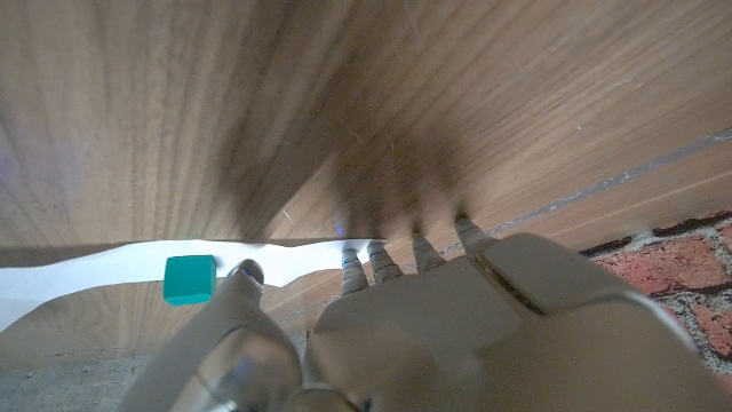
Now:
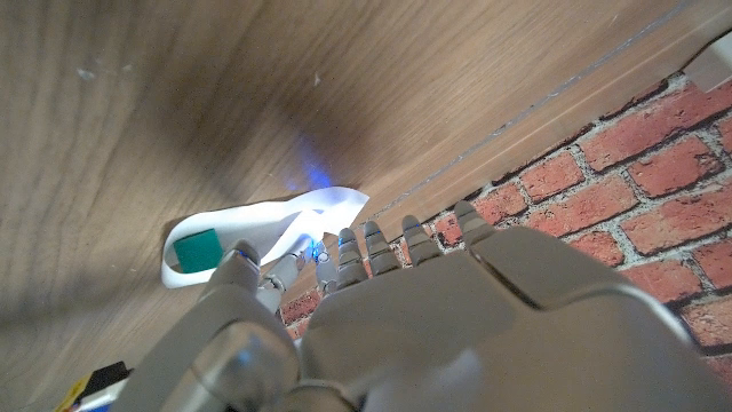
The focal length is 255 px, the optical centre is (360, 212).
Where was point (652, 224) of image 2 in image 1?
out of view
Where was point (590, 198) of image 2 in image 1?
out of view
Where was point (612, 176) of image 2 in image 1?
out of view
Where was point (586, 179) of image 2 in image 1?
out of view
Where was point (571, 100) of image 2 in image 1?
out of view
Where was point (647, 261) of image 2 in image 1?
out of view
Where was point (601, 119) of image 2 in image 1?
out of view
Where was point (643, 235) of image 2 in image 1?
out of view
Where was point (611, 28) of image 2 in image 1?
out of view
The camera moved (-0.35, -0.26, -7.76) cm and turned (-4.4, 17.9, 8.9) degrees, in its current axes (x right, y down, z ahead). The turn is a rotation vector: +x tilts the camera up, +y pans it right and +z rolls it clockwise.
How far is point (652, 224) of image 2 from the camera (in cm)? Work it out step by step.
Same point in image 1: out of view, so can't triangulate
Estimated depth ≈ 39.7 cm
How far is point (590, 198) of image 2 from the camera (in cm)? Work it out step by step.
Same point in image 1: out of view, so can't triangulate
Estimated depth ≈ 43.5 cm
